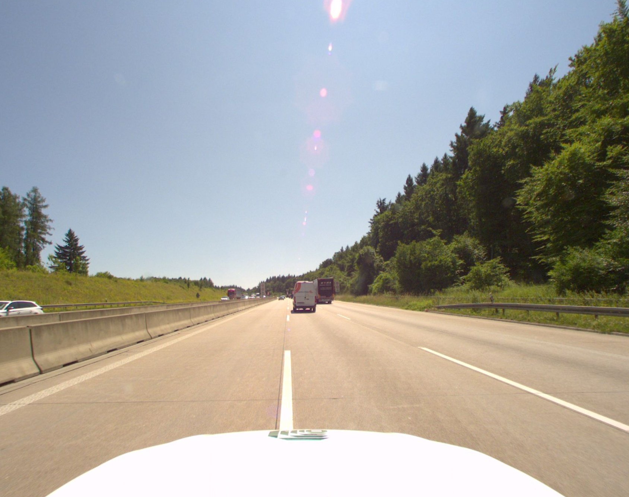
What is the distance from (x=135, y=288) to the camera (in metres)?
74.1

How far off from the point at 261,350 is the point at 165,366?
2765 mm

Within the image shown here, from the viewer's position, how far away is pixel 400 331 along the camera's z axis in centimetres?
1406

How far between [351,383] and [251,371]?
7.02ft

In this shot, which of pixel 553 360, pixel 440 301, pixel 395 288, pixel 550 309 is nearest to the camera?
pixel 553 360

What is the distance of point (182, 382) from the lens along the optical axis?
6.05 m

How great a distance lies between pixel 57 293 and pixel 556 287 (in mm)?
54563

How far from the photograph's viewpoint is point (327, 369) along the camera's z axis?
22.9 feet

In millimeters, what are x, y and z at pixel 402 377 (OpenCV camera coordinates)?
(1553, 2258, 6295)

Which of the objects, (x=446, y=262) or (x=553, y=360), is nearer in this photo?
(x=553, y=360)

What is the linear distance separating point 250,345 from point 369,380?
550 cm

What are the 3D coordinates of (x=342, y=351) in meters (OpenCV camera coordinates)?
(0.71, 2.67, 9.27)

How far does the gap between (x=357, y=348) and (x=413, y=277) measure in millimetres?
36950

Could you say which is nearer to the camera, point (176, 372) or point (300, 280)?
point (176, 372)

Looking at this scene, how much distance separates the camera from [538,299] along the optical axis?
2078 cm

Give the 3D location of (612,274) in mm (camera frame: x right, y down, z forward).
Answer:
(14120, 1343, 18142)

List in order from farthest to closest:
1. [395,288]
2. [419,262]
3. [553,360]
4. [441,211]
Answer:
[441,211], [395,288], [419,262], [553,360]

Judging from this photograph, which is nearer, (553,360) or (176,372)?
(176,372)

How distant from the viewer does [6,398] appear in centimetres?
505

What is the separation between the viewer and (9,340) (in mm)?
6442

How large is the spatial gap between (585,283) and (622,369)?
15.5 m

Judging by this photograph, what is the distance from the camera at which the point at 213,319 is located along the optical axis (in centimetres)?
2367

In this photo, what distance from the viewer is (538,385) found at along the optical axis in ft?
18.8
